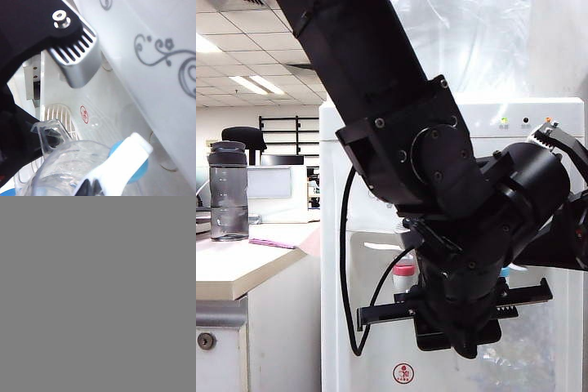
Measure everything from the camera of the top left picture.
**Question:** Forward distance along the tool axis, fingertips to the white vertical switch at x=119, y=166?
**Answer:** 0.9 centimeters

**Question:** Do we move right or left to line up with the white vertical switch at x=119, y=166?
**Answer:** Right

